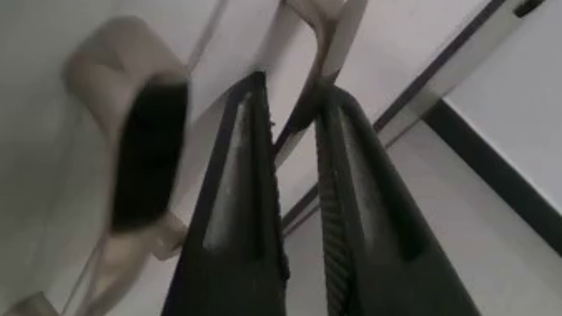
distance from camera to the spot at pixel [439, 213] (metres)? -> Somewhere near 1.32 m.
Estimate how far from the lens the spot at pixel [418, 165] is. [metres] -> Approximately 1.37 m.
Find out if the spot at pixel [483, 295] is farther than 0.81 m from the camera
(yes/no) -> Yes
